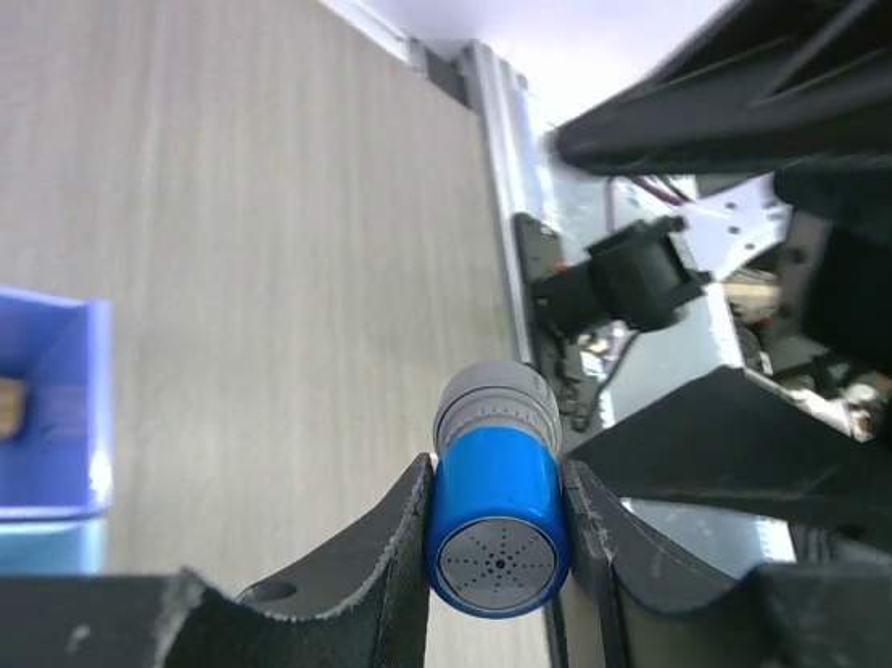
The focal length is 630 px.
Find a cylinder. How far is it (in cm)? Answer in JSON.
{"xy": [495, 538], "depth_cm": 11.3}
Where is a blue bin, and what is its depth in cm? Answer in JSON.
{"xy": [55, 338], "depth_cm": 22.8}
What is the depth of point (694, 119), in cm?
11.5
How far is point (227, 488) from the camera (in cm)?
30.9
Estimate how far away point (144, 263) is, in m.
0.31
